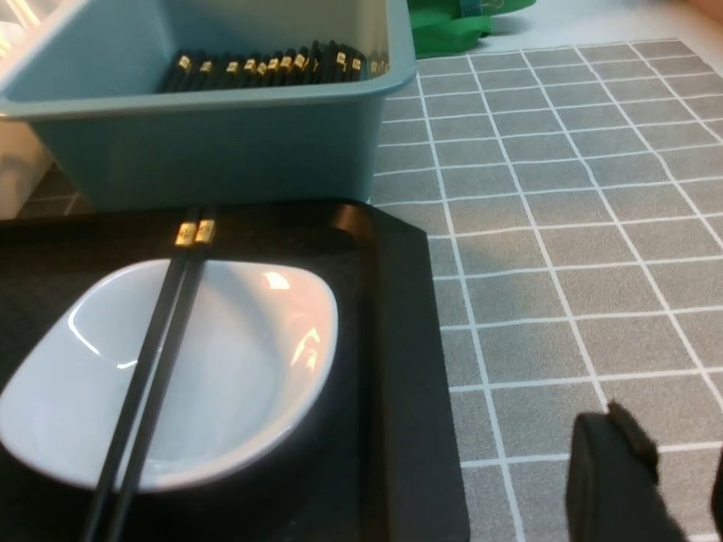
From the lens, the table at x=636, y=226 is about 387 millimetres away.
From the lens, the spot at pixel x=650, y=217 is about 393 millimetres away.
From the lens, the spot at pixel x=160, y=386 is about 277 millimetres away.
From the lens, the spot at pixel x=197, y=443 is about 283 millimetres away.
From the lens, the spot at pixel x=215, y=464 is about 245 millimetres away.
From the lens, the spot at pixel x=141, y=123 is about 374 millimetres away.
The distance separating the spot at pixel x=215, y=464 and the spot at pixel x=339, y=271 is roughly 149 millimetres.
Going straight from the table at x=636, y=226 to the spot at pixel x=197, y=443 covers 267 millimetres.
